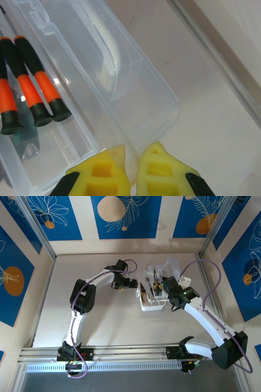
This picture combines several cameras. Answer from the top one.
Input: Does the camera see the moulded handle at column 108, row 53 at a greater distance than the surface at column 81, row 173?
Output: yes
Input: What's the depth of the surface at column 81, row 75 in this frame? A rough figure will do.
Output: I'd say 29 centimetres.
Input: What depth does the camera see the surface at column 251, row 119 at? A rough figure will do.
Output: Maybe 31 centimetres.
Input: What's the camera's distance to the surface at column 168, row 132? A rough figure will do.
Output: Maybe 28 centimetres.
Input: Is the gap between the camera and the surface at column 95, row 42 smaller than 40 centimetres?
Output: yes
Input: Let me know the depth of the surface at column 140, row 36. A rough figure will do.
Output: Looks like 34 centimetres.
